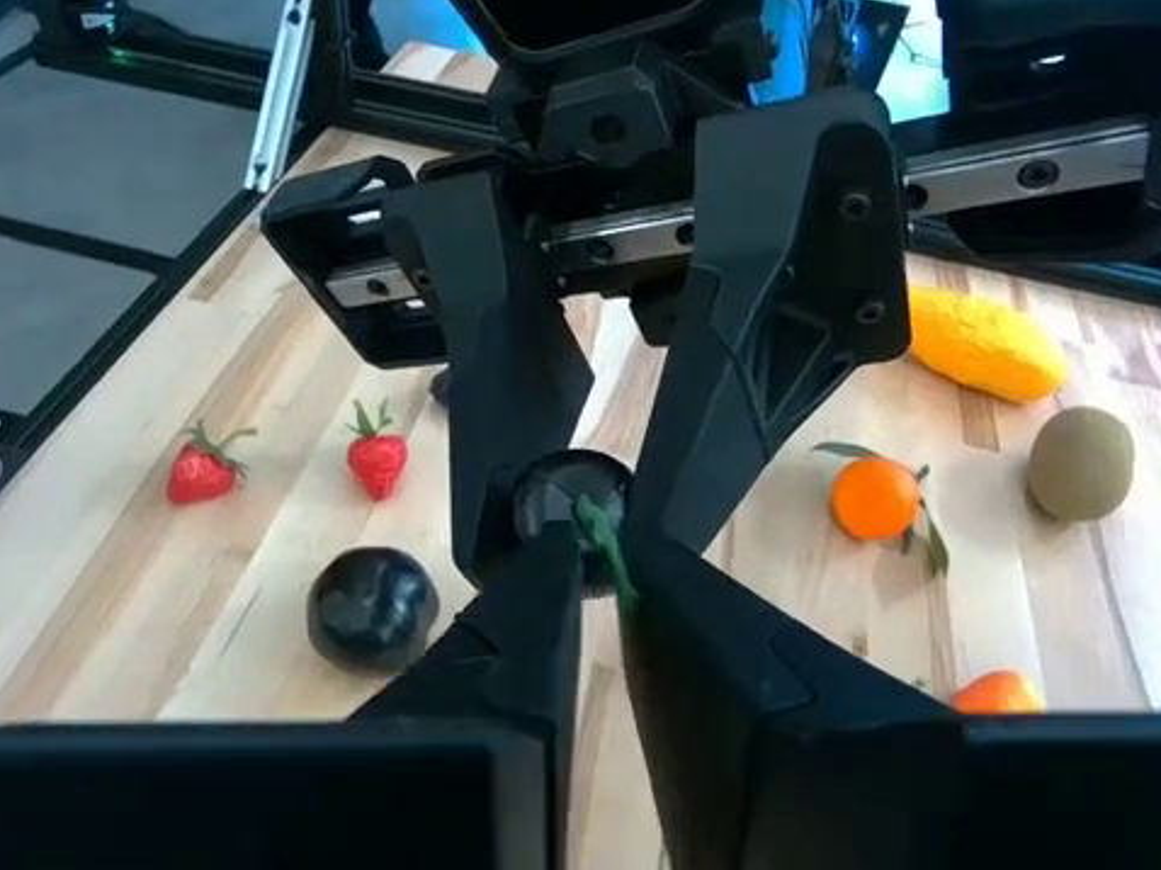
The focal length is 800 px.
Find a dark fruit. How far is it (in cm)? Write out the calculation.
Position in the image: (372, 591)
Opposite edges: (308, 600), (436, 616)
Size in the image = sqrt((436 - 308)^2 + (616 - 600)^2) = 129 px
True size: about 5.6 cm
Depth = focal length * true size / size in the image = 800 * 5.6 / 129 = 34.7 cm
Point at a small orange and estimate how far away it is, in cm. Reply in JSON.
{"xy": [1009, 686], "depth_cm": 35.8}
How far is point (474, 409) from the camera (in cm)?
13.9
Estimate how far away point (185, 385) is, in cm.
46.8
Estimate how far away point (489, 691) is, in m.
0.06
